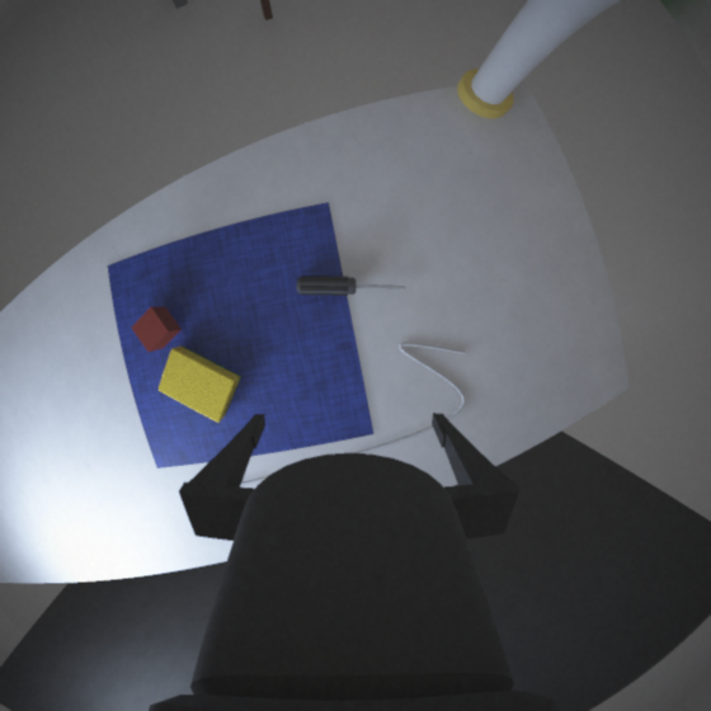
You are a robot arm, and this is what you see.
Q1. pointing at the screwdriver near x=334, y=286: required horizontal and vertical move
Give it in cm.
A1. 1.7cm to the left, 2.1cm up

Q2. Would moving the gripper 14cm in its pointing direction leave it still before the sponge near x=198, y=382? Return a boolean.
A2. True

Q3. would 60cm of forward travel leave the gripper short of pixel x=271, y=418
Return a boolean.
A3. False

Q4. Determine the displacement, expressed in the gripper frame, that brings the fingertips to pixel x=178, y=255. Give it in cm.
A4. 23.6cm to the left, 7.0cm up, 31.3cm forward

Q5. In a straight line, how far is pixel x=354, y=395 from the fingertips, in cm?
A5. Approximately 31.1cm

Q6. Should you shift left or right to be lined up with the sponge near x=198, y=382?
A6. Left

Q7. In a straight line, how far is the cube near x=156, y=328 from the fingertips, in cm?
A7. Approximately 35.4cm

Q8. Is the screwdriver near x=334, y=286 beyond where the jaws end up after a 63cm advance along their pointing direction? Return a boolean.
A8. False

